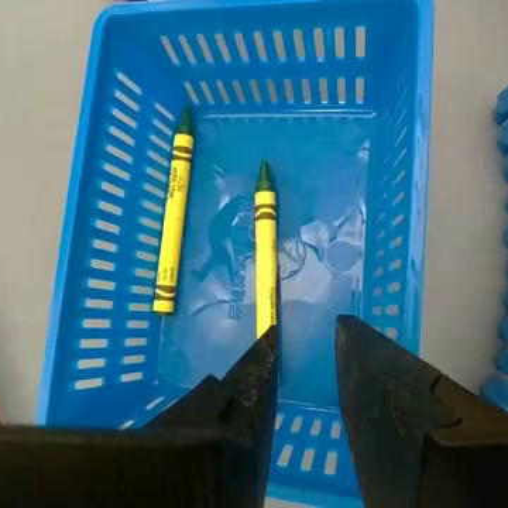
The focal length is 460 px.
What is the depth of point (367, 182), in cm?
18.7
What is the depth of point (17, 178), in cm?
22.7
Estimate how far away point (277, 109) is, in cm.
19.5
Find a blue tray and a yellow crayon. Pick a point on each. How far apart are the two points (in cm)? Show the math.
Blue tray: at (299, 75), depth ≈ 17.4 cm
Yellow crayon: at (184, 141), depth ≈ 19.7 cm
Difference across the image ≈ 5.2 cm
Depth difference = 19.7 - 17.4 = 2.3 cm
Total distance = sqrt(difference across the image^2 + depth difference^2) = sqrt(5.2^2 + 2.3^2) = 5.7 cm
